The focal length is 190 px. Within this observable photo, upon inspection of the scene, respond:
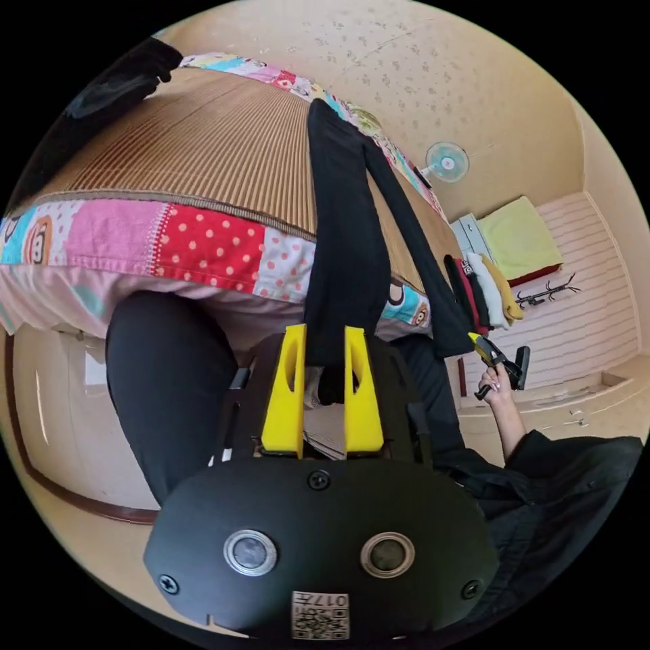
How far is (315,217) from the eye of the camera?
29.9 centimetres

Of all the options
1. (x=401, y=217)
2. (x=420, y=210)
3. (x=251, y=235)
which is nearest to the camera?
(x=251, y=235)

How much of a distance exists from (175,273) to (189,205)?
0.308 feet

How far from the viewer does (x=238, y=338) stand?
1.133 feet

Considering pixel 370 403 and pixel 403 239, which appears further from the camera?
pixel 403 239

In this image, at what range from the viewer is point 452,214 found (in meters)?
1.966

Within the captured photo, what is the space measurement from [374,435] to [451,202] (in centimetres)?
284.7

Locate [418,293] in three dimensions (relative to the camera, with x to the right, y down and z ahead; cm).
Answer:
(23.4, -10.1, 45.8)

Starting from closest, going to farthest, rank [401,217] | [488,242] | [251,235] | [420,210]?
[251,235] < [401,217] < [420,210] < [488,242]

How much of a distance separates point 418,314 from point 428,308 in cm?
4.8

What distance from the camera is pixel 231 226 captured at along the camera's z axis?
21.1 centimetres

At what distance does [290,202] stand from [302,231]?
2.37 inches

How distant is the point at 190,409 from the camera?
168mm

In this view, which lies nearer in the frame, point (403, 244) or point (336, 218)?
point (336, 218)

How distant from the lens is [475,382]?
2.253m

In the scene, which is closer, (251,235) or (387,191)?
(251,235)

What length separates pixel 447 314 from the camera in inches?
18.33

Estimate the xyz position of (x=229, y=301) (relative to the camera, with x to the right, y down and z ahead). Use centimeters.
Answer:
(-14.6, -4.6, 25.7)

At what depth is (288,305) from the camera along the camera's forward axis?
0.293m

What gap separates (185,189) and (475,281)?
1.174 meters

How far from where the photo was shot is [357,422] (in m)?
0.069

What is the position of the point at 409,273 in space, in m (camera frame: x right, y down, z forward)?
(0.207, -0.149, 0.446)

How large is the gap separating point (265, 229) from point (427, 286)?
0.431 m
